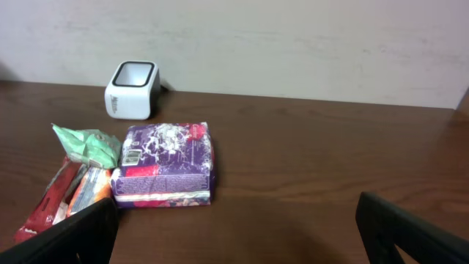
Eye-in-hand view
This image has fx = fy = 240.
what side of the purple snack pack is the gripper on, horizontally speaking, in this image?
right
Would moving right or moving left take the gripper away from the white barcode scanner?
right
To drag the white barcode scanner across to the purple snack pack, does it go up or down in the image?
down
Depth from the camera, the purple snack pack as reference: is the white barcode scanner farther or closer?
farther
